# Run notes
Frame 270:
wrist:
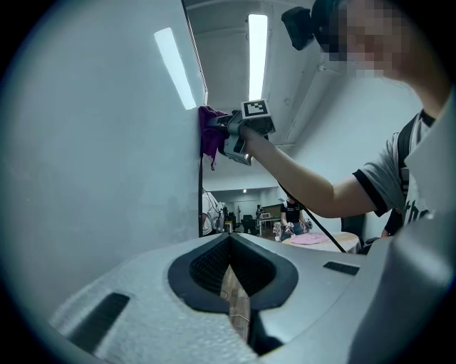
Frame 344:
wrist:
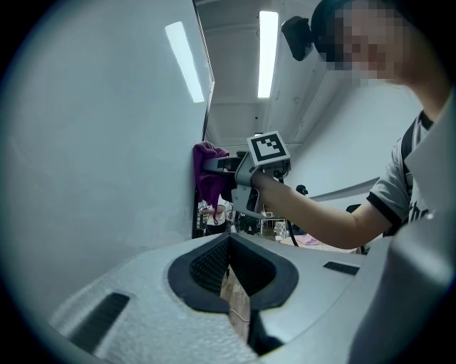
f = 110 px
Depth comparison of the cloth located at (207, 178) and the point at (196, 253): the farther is the cloth located at (207, 178).
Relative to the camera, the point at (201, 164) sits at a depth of 10 inches.
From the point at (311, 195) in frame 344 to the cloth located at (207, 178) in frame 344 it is 127 inches.
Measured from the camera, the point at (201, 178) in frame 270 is 11 inches away.
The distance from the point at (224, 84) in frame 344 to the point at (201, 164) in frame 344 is 92 inches.
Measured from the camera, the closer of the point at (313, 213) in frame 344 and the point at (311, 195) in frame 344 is the point at (313, 213) in frame 344.
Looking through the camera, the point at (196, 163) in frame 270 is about 10 inches away.
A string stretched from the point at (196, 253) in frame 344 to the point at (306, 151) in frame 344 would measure 140 inches.
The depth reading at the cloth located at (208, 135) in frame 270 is 12 inches.
